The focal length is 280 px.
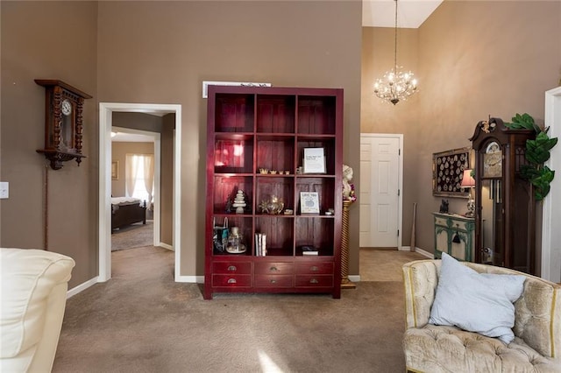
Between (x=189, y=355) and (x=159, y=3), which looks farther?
(x=159, y=3)

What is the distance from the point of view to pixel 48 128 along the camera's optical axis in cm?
274

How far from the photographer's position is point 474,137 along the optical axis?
3.28 meters

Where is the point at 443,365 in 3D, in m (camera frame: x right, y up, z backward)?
(0.81, -0.89, -1.41)

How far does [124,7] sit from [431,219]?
5.62 metres

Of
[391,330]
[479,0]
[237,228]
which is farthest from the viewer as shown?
[479,0]

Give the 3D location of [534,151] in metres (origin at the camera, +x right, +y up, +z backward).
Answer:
(2.41, 0.34, -2.70)

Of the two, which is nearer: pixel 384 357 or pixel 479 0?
pixel 384 357

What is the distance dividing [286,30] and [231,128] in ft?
4.78

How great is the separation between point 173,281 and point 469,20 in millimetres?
5506

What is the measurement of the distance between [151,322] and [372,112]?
4974 millimetres

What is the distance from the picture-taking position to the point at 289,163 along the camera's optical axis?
3508 mm

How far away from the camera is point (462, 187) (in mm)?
4266

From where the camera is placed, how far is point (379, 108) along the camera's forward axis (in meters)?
5.53

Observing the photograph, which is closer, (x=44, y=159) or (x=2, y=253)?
(x=2, y=253)

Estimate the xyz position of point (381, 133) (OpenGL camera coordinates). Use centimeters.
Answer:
(198, 103, -555)

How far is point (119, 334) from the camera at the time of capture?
236 centimetres

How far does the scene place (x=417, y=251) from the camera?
17.8 feet

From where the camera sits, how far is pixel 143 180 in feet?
33.4

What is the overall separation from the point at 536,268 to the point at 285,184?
2762 millimetres

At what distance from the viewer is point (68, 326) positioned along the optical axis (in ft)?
8.14

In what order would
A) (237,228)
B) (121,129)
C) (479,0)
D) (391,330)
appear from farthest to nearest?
(121,129) → (479,0) → (237,228) → (391,330)

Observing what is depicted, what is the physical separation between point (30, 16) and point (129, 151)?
320 inches
